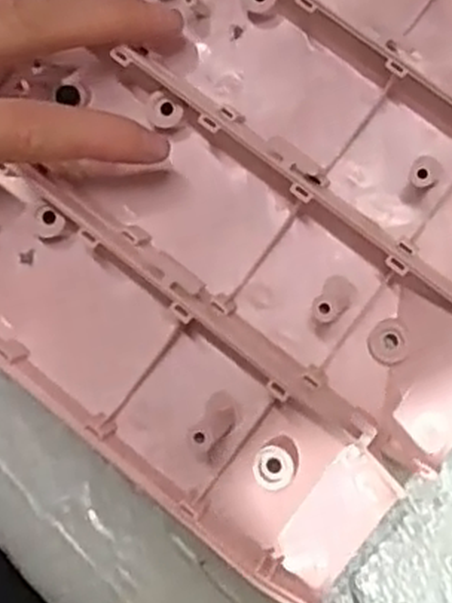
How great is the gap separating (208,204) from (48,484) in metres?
0.10

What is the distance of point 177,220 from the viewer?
28.3 cm

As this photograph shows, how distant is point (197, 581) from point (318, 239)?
110 mm

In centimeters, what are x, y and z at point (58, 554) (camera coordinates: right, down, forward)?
(-4.9, 7.4, 28.1)

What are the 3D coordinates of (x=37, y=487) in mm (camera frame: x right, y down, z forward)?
(-56, 55, 281)

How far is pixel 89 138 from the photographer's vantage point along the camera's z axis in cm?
24.9

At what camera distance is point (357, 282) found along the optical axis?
27.8 centimetres

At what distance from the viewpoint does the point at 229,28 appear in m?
0.28

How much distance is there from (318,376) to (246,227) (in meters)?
0.05

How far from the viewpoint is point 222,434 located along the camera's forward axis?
27.6cm

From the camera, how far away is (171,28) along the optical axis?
0.27 m

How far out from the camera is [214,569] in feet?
0.90

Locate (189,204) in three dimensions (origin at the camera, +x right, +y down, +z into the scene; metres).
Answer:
(-0.012, -0.033, 0.283)

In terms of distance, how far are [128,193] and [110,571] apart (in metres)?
0.12

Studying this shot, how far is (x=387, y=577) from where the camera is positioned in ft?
0.88

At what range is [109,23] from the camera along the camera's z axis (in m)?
0.26
